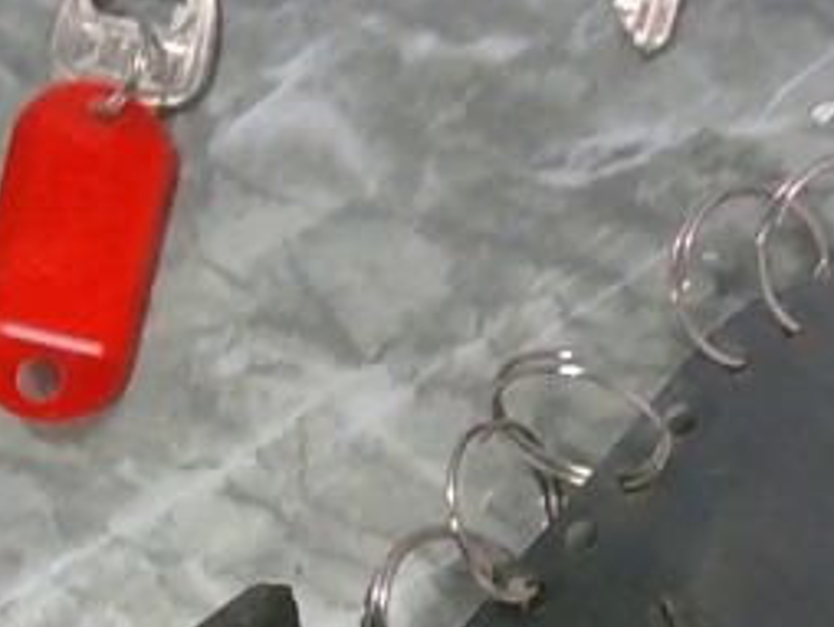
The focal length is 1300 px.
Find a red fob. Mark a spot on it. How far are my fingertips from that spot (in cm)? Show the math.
Where the fingertips would meet: at (490, 606), depth: about 14.9 cm
Red fob: at (87, 182), depth: about 18.0 cm
Forward = object depth - fingertip depth = 18.0 - 14.9 = 3.1 cm
Right of the fingertips: about -5.7 cm
Down from the fingertips: about -5.6 cm
Total distance = sqrt(forward^2 + right^2 + down^2) = sqrt(3.1^2 + (-5.7)^2 + (-5.6)^2) = 8.6 cm
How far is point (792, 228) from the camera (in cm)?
17.2
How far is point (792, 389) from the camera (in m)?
0.17
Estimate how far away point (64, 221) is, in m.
0.18
